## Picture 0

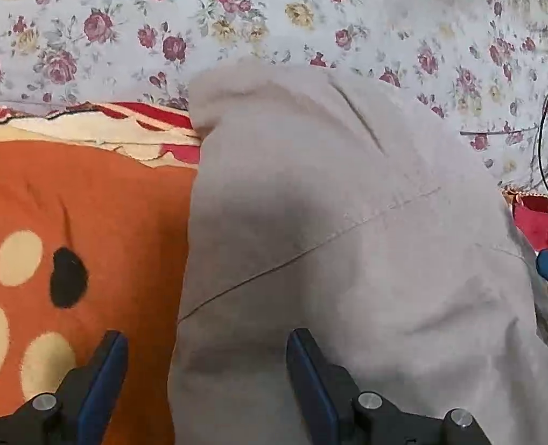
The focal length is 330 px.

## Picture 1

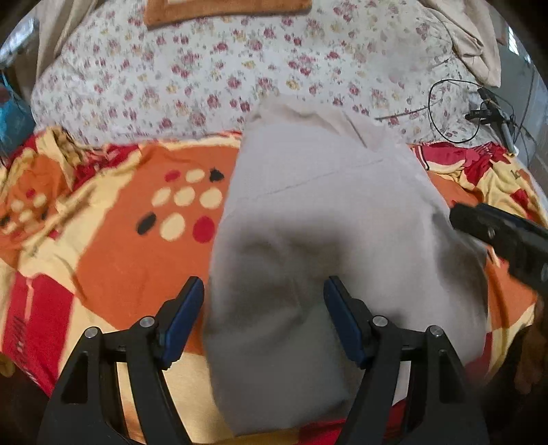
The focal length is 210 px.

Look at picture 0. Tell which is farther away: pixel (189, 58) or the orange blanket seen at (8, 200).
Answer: Pixel (189, 58)
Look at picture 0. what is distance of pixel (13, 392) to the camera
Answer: Roughly 94mm
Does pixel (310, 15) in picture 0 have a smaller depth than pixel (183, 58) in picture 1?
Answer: Yes
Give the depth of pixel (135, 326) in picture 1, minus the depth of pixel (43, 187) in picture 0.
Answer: -107mm
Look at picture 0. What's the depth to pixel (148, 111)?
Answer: Roughly 245mm
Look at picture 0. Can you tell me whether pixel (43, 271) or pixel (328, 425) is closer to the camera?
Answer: Pixel (328, 425)
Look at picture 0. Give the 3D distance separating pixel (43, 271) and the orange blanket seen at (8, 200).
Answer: Roughly 65mm
